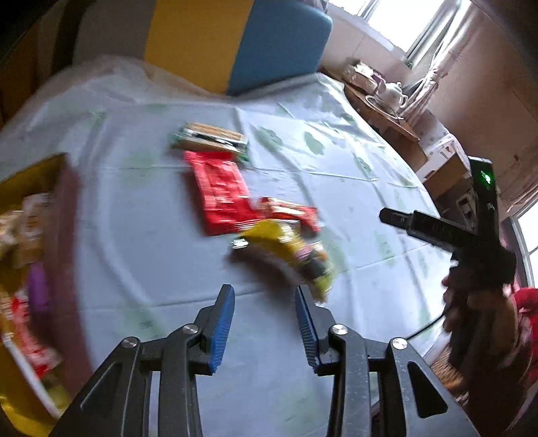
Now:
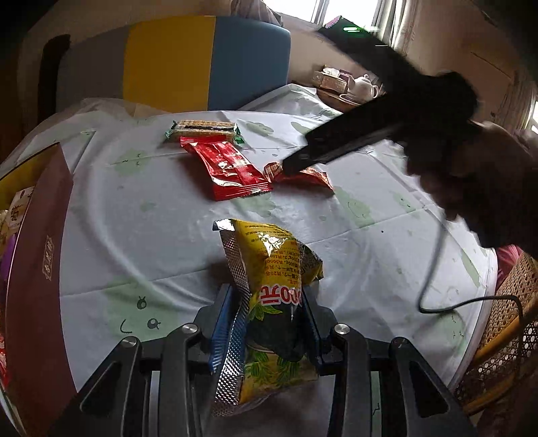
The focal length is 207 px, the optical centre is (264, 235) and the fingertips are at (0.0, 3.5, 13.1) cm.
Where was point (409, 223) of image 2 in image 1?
[380, 272]
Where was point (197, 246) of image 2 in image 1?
[192, 280]
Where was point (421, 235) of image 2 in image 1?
[387, 286]
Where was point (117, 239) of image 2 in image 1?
[125, 263]
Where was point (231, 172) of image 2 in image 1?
[227, 207]
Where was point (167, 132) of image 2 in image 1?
[176, 135]
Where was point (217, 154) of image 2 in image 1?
[218, 180]
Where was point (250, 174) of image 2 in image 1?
[244, 210]
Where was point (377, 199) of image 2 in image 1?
[359, 242]
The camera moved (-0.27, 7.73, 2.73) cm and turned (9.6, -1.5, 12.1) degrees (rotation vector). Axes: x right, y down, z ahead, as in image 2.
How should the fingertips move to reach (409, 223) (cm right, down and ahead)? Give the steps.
In image 1: (380, 272)
Lens distortion: too large to triangulate
Depth by eye ≈ 23.3 cm
Right of the camera ≈ 20.0 cm
Down from the camera ≈ -1.7 cm
From the fingertips = (right, down, depth) − fingertips = (20.0, -1.7, 23.3) − (0.0, 3.5, 13.1) = (20.0, -5.2, 10.2) cm
Between the fingers? no
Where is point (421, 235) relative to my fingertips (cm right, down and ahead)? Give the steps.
In image 1: (387, 286)
Lens distortion: too large to triangulate
Depth by eye ≈ 22.1 cm
Right of the camera ≈ 21.4 cm
Down from the camera ≈ -0.1 cm
From the fingertips = (right, down, depth) − fingertips = (21.4, -0.1, 22.1) − (0.0, 3.5, 13.1) = (21.4, -3.6, 9.0) cm
Between the fingers? no
